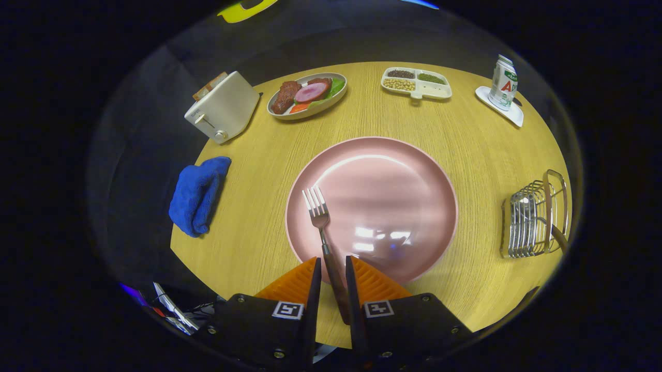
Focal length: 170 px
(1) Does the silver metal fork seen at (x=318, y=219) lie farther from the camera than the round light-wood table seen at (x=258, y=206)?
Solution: no
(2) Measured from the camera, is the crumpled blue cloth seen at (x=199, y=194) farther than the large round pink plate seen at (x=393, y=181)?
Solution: yes
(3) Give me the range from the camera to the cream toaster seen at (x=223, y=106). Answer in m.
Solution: 0.267 m
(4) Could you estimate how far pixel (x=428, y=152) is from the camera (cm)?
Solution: 21.2 cm
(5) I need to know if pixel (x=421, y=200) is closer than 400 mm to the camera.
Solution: yes
